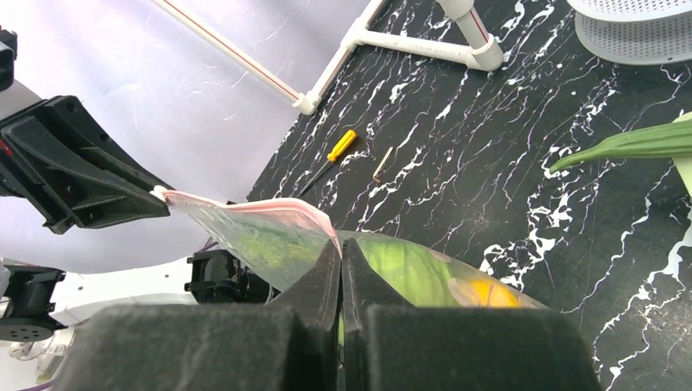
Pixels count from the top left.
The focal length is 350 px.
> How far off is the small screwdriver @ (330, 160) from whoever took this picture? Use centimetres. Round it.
~66cm
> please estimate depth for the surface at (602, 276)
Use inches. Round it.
~13in
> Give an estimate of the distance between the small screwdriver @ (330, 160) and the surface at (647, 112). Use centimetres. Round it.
~45cm
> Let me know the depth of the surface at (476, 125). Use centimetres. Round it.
~48cm
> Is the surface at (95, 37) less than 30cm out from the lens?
No
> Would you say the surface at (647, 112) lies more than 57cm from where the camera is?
No
